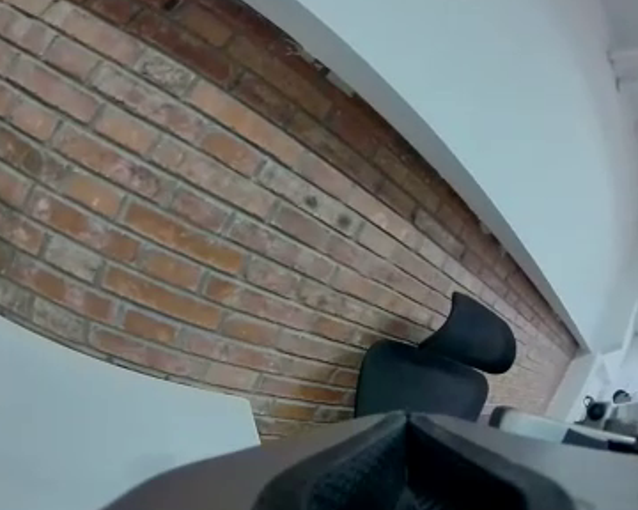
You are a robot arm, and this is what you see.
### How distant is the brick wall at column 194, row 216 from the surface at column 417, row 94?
18.6 in

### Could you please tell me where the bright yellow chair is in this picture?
The chair is actually black rather than yellow, and it is in the lower middle of the picture, slightly to the right.

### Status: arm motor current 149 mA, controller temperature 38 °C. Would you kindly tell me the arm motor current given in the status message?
The arm motor current is 149 mA.

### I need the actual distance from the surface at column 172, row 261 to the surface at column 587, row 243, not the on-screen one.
64.7 in

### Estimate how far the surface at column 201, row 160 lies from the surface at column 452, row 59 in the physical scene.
21.4 in

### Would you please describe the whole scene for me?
The view is tilted and shows an indoor space with a wall of reddish-brown bricks and a black chair near it. Smooth white surfaces appear at the lower left and the upper right. Dark gripper parts are visible along the bottom edge, and some less distinct items can be seen at the far right.

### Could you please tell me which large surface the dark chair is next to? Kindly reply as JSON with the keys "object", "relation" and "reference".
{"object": "dark chair", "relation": "next to", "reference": "brick wall"}

